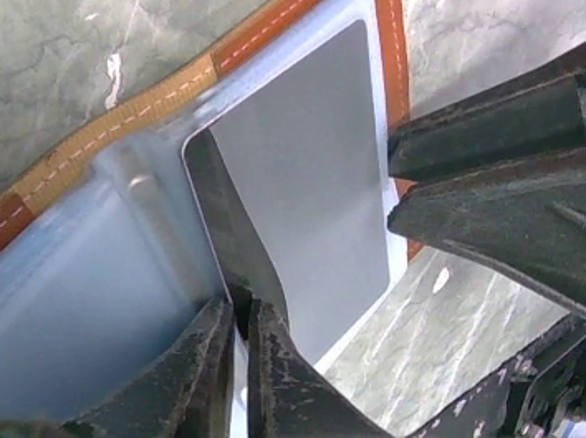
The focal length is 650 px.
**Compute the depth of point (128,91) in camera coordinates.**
It's about 11.8 centimetres away.

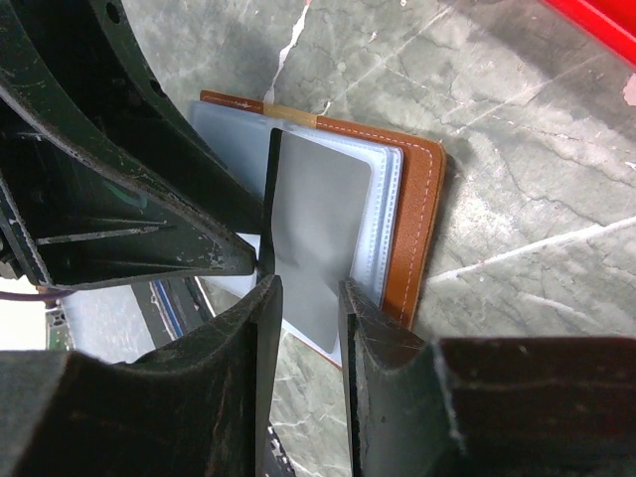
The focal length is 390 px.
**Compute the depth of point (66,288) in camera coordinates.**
It's about 15.5 centimetres away.

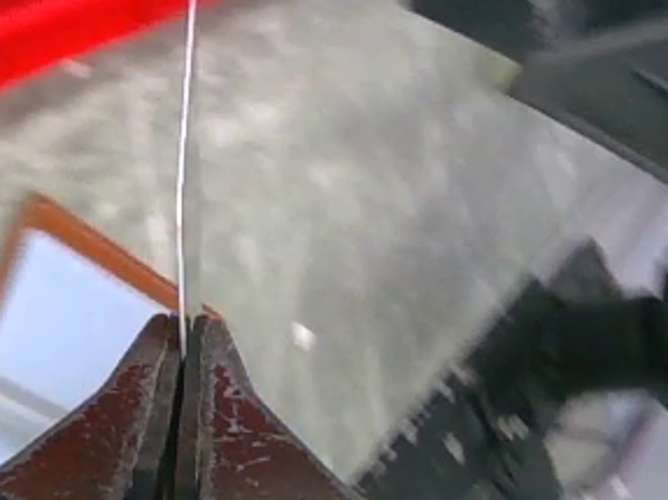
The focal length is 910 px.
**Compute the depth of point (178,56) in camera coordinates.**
It's about 39.2 centimetres away.

